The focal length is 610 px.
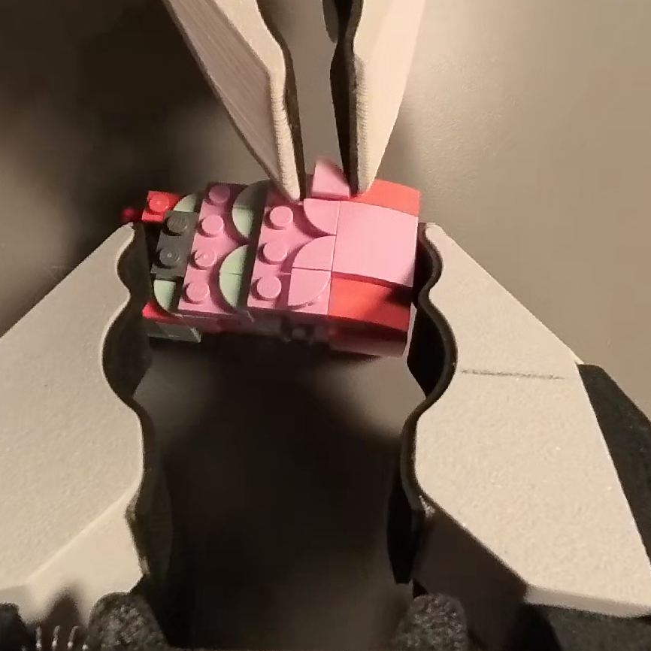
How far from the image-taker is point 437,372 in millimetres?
105

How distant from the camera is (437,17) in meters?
0.197

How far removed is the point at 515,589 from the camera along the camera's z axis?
6.7cm

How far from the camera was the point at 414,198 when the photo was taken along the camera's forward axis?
13.0cm

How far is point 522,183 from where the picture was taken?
0.175m

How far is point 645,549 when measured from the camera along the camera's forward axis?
2.79 inches

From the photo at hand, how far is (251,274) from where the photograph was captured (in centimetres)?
12.7
